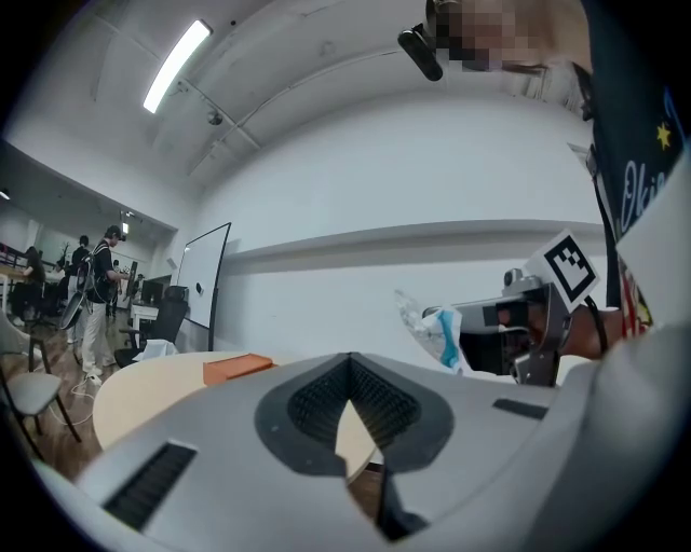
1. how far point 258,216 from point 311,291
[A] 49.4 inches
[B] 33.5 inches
B
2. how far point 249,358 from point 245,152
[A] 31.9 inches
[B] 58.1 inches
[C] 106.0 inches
C
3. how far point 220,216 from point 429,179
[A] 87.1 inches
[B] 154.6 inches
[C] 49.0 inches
A
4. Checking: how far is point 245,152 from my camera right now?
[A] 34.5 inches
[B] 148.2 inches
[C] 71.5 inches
C
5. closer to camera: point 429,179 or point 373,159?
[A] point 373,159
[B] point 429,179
B
